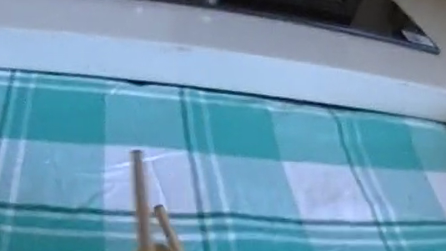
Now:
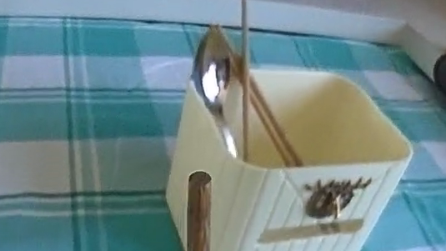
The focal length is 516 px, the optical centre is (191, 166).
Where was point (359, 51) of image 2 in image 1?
[423, 137]
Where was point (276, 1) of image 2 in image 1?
[317, 62]
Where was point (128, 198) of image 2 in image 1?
out of view
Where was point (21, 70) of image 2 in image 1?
out of view
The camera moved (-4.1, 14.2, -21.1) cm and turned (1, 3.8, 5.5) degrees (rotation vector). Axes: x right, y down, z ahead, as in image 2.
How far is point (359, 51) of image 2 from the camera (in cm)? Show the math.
In image 1: (423, 137)
Lens distortion: too large to triangulate
Depth by eye ≈ 81.4 cm
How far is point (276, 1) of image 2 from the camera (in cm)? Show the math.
In image 1: (317, 62)
Lens distortion: too large to triangulate
Depth by eye ≈ 77.3 cm
